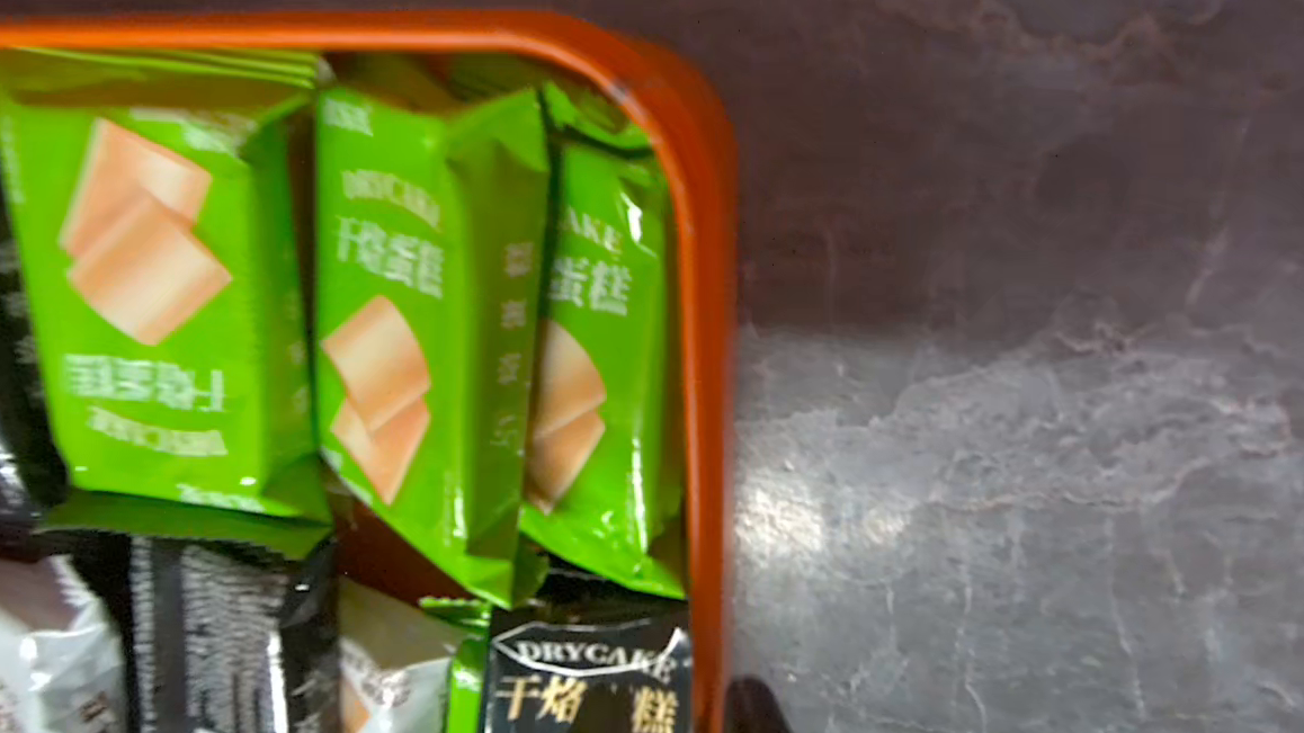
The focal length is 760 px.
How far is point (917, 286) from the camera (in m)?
0.14
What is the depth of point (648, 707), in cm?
13.1
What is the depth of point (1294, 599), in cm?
14.1
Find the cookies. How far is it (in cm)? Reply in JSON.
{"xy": [160, 269], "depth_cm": 12.1}
